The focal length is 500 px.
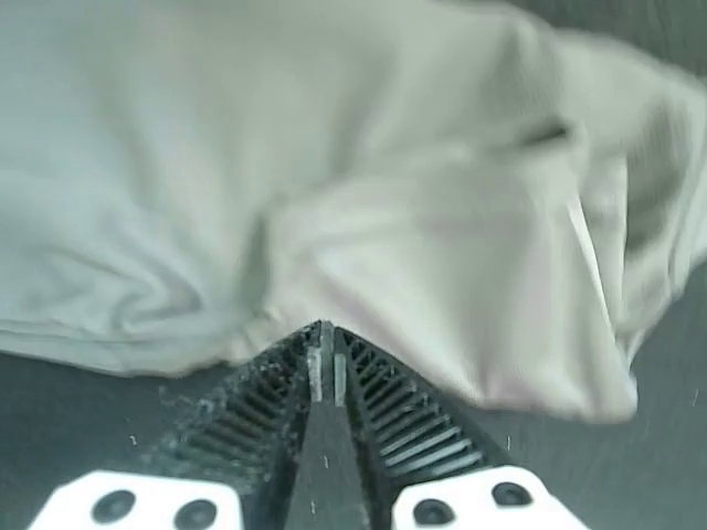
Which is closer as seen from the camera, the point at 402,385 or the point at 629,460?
the point at 402,385

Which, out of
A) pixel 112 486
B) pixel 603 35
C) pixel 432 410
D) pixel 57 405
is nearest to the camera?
pixel 112 486

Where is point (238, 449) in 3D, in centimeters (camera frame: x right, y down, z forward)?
(-1.9, 3.3, 8.7)

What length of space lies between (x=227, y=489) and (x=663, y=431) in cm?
21.6

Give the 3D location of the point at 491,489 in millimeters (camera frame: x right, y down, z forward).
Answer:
(22, 35, 77)

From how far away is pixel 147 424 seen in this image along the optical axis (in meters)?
0.21

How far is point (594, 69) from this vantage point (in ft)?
0.55

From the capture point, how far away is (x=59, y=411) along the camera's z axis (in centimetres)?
21.6

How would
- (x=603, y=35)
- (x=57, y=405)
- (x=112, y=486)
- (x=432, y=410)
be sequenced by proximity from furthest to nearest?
(x=57, y=405) > (x=603, y=35) > (x=432, y=410) > (x=112, y=486)

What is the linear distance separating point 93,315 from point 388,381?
12.4cm

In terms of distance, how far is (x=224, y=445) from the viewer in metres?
0.09

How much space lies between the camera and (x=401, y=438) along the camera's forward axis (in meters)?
0.09

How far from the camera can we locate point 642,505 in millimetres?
230

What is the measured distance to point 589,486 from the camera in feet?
0.74

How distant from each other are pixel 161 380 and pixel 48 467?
0.08m

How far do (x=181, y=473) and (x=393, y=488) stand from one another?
0.03m

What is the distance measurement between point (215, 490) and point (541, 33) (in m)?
0.17

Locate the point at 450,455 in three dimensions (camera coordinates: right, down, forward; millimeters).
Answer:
(18, 34, 86)

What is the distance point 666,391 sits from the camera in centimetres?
21.3

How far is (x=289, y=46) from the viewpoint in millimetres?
161

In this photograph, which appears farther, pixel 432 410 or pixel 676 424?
pixel 676 424

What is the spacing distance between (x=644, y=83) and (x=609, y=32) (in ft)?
0.07

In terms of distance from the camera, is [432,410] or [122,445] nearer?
[432,410]
